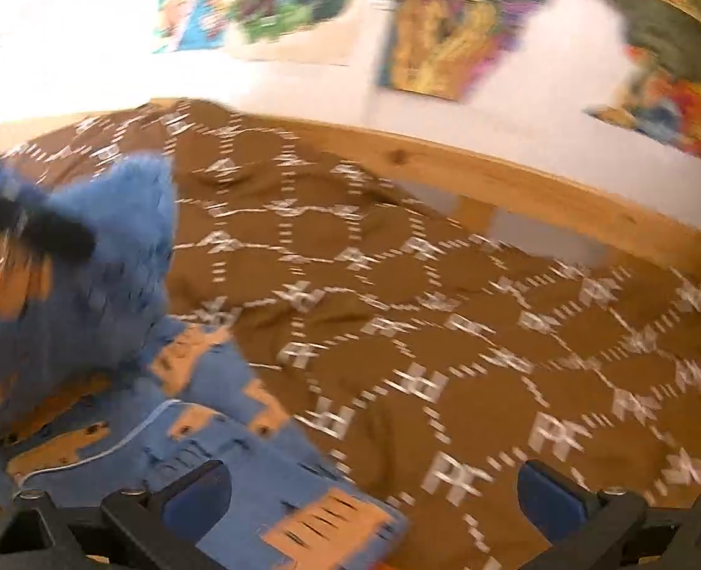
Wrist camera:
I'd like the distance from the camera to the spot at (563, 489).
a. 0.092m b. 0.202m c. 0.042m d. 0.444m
a
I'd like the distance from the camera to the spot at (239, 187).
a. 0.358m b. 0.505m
b
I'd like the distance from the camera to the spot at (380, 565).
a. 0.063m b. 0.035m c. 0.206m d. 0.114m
c
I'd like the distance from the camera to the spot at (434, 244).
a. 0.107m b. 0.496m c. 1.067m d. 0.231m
b
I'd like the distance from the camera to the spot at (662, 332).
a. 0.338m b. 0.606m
a
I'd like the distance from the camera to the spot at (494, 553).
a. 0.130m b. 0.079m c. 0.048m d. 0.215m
d
